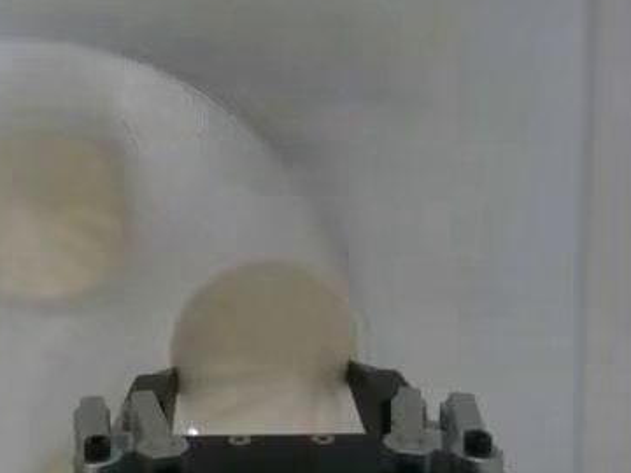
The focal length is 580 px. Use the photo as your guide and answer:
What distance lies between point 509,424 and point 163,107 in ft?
0.959

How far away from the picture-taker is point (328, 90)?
1.106ft

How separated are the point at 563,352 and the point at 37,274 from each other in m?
0.336

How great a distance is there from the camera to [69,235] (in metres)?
0.271

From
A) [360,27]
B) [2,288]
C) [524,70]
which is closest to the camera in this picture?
[2,288]

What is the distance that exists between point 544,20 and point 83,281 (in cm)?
33.7

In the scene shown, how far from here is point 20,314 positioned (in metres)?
0.262

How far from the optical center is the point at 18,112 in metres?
0.255

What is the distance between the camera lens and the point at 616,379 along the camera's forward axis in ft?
1.399

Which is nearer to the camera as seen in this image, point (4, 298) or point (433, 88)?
point (4, 298)

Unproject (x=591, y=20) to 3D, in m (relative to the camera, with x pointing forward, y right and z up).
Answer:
(0.419, 0.185, 0.146)

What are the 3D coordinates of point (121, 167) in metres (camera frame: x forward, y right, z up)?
(0.280, -0.097, 0.035)

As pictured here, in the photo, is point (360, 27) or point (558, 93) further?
point (558, 93)

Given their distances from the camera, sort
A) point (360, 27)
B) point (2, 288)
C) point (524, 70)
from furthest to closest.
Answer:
point (524, 70) → point (360, 27) → point (2, 288)

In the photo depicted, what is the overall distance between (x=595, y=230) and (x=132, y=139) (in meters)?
0.314

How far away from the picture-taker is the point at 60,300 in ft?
0.885

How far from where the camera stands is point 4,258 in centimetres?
25.8

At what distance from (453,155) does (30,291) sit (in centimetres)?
25.8

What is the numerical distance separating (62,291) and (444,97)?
0.252 metres

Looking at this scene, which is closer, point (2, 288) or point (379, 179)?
point (2, 288)

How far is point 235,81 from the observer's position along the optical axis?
31.4 cm

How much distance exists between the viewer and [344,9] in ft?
1.124

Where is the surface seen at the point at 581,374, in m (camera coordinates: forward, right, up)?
(0.413, 0.178, -0.094)
